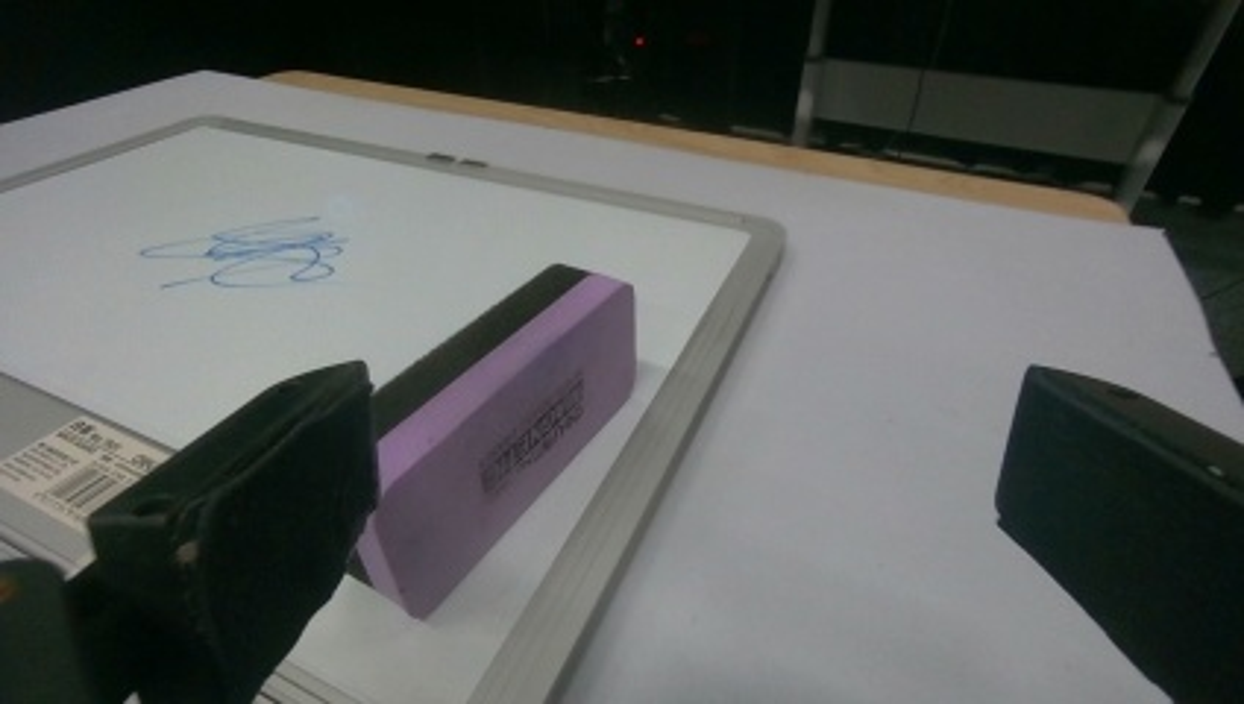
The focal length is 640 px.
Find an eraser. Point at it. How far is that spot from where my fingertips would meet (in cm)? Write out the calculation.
Where the fingertips would meet: at (671, 400), depth ≈ 11.2 cm
Eraser: at (491, 415), depth ≈ 16.4 cm
Ahead = object depth - fingertip depth = 16.4 - 11.2 = 5.2 cm
Right of the fingertips ≈ -4.2 cm
Down from the fingertips ≈ 0.8 cm
Total distance = sqrt(ahead^2 + right^2 + down^2) = sqrt(5.2^2 + (-4.2)^2 + 0.8^2) = 6.7 cm
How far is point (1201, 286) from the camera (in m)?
1.58
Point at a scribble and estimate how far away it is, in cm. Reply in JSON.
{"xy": [277, 253], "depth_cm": 32.1}
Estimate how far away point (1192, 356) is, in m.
0.27
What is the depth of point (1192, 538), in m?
0.06
